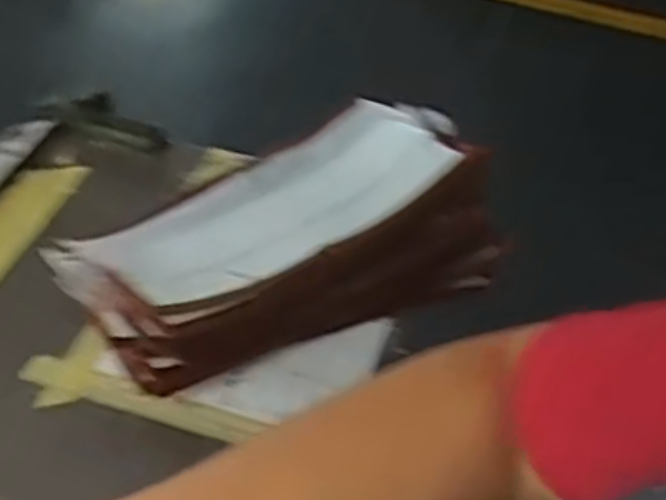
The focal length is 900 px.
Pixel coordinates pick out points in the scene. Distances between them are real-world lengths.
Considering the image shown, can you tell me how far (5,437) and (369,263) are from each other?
0.226m

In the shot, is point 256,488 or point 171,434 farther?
point 171,434

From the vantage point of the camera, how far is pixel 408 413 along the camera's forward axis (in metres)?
0.389

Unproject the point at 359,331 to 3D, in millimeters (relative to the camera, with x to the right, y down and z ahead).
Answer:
(14, 48, 522)

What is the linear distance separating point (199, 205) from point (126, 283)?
9.1cm

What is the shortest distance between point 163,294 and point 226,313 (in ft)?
0.113

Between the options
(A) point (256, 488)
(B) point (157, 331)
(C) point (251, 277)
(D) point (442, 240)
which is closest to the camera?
(A) point (256, 488)

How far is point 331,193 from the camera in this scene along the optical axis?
21.09 inches

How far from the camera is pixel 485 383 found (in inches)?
15.86

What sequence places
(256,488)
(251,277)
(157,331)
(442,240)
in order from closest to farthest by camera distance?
(256,488) < (157,331) < (251,277) < (442,240)

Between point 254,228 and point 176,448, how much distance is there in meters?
0.134

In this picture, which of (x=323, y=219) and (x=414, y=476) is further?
(x=323, y=219)

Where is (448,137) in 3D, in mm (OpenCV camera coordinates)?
(68, -66, 560)

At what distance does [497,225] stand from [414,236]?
55mm

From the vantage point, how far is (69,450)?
46.0cm

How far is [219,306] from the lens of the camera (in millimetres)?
464

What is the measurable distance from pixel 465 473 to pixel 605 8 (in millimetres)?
2093

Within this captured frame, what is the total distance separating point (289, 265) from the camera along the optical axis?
1.655 ft

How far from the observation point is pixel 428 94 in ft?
9.039

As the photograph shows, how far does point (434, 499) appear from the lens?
1.273 ft

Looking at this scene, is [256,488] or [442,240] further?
[442,240]

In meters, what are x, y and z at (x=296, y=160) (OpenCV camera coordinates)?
(-0.024, -0.055, 0.569)

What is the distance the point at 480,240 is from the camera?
1.823ft
